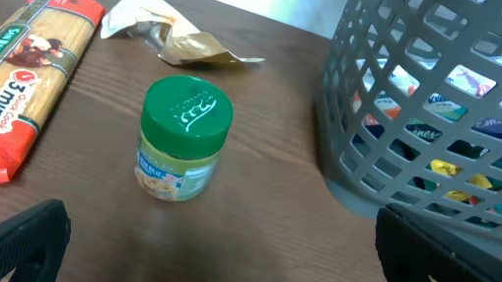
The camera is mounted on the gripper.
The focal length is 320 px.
the green-lidded jar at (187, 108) left/right from fingers = Left by 2.4 cm
approach-axis distance from the fingertips to the green-lidded jar = 13.3 cm
